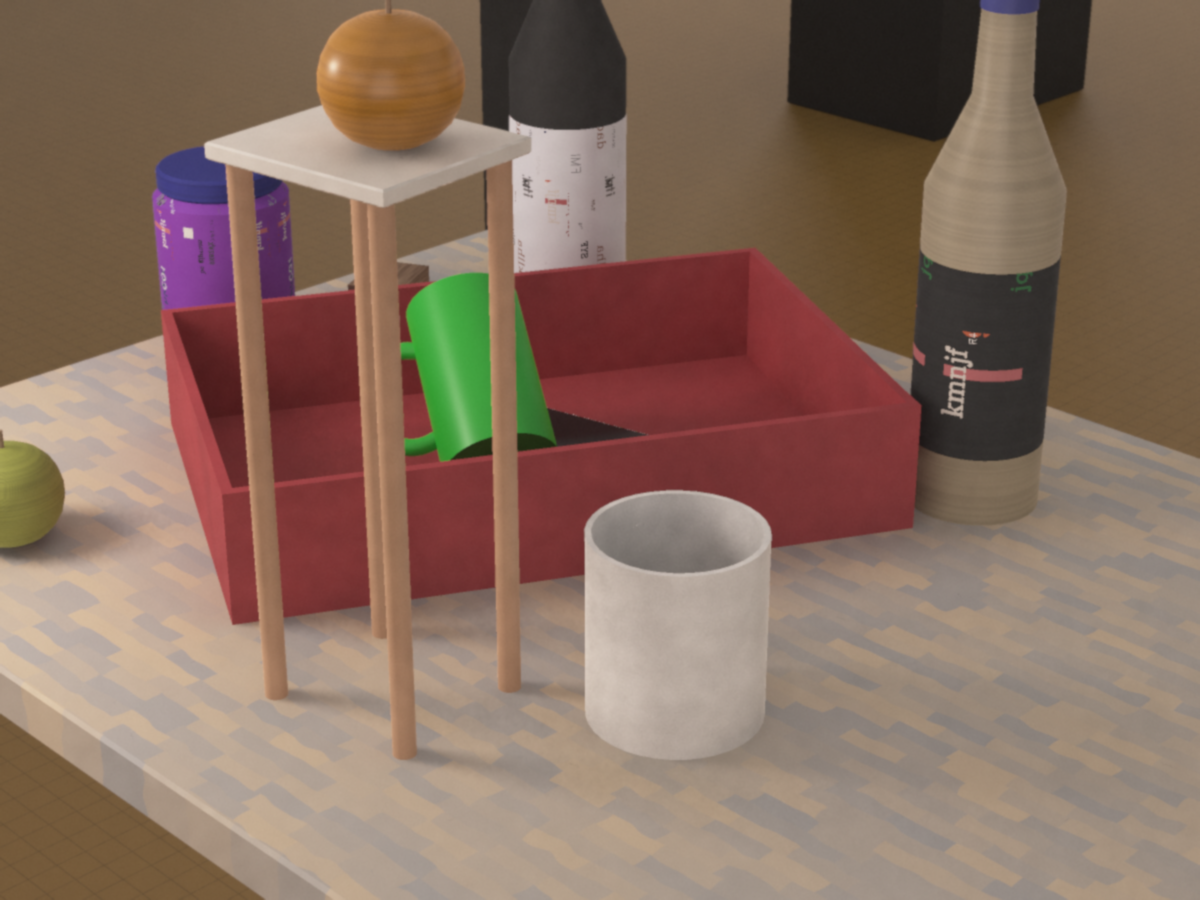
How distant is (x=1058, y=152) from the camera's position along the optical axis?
424.7 centimetres

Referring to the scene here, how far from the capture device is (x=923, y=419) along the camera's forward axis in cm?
124.5

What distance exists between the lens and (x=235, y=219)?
980mm

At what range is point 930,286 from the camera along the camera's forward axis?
3.980 feet

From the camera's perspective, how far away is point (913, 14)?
13.919 ft

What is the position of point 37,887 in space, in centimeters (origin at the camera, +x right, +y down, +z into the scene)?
(-54.2, 42.2, 215.6)

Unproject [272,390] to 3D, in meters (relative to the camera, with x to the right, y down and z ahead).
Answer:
(-0.202, -0.037, 1.380)

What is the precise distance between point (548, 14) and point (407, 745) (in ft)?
1.827

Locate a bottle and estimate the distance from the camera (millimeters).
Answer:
(988, 288), 1192 millimeters

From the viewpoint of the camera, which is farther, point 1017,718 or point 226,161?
point 1017,718

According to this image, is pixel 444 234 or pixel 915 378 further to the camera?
pixel 444 234

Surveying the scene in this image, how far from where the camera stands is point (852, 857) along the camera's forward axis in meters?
0.968

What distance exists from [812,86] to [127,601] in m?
3.466

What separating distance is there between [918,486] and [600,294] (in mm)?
265

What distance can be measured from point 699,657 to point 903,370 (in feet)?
1.588

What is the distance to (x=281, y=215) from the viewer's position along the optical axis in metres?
1.417

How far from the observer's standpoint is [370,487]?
3.616 ft

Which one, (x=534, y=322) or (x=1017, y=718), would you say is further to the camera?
(x=534, y=322)
